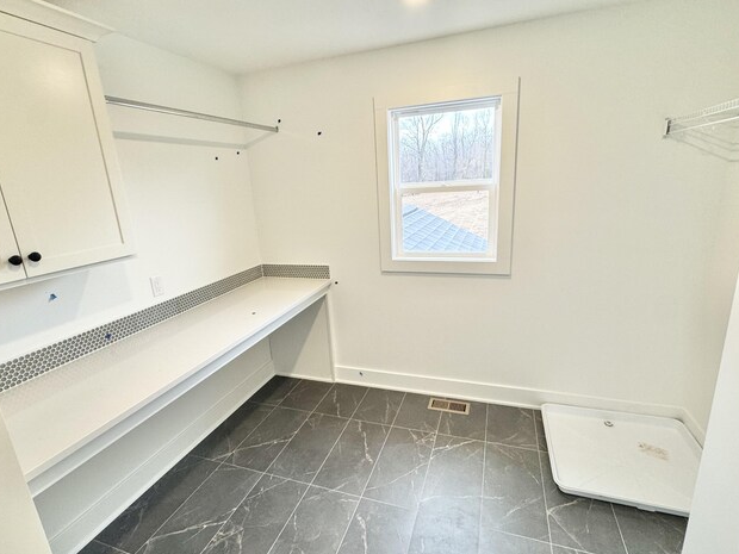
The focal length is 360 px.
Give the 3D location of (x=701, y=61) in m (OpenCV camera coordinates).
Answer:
(1.58, -1.02, 1.70)

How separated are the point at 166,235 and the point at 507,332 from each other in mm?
2166

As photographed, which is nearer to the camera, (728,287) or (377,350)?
(728,287)

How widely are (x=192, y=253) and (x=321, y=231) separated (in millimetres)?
850

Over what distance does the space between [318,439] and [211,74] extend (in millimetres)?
2400

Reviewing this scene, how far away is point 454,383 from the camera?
254 centimetres

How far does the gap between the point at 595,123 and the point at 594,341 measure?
4.09 feet

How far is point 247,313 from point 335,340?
2.87ft

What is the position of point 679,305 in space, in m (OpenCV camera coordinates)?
(1.71, 0.16, 1.98)

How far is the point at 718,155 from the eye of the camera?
5.78 ft

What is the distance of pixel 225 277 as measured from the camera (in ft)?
8.15

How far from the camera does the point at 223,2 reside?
1.53 m

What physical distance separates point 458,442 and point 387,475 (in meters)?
0.49

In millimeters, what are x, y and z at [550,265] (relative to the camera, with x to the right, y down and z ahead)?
(1080, -71, 2138)

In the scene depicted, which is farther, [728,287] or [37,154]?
[728,287]

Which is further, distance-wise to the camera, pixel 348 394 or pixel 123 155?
pixel 348 394

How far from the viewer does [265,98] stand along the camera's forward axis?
2.44 m

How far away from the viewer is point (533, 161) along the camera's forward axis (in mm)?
2027

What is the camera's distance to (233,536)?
162 cm

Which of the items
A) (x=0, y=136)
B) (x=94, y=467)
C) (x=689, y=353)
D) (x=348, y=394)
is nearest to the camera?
(x=0, y=136)

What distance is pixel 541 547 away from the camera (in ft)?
4.92

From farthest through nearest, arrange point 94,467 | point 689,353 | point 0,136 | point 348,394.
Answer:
point 348,394, point 689,353, point 94,467, point 0,136

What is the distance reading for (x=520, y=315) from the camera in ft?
7.47
